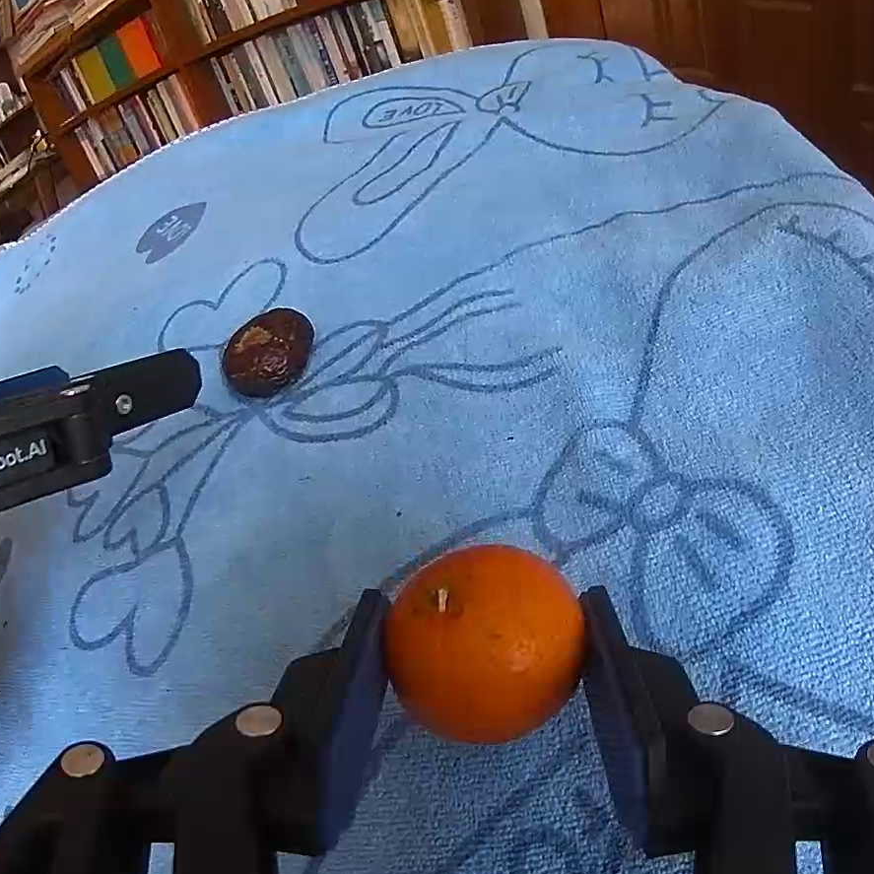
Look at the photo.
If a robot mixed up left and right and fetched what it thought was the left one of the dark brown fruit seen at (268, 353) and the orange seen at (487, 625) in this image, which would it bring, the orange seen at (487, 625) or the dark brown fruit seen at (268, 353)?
the orange
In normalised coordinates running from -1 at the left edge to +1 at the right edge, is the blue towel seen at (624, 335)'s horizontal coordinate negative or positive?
positive
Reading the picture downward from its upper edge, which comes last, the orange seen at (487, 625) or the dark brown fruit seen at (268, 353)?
the orange
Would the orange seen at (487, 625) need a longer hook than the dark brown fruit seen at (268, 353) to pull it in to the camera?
no
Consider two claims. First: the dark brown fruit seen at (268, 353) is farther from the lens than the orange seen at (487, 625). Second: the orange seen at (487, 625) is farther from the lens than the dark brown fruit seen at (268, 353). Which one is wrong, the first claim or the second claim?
the second claim
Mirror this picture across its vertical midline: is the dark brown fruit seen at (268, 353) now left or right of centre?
right
